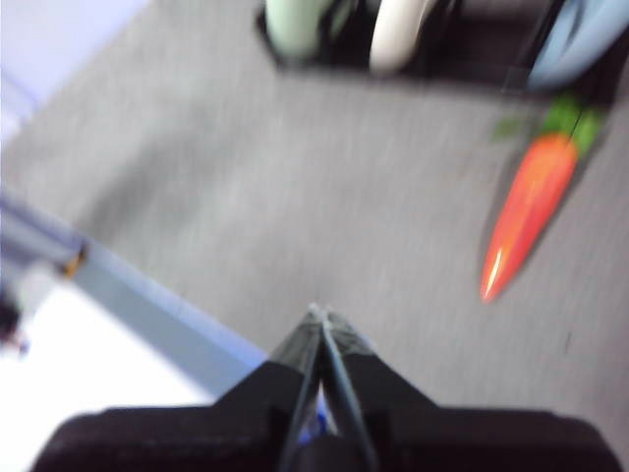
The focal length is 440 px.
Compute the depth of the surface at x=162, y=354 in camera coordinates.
44.0 centimetres
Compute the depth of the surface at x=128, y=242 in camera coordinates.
52.8 centimetres
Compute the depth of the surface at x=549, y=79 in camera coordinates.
38.5 centimetres
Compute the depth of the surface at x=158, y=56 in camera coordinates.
71.8 centimetres
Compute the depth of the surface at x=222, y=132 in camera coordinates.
56.9 centimetres
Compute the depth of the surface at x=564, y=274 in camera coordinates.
34.3 centimetres
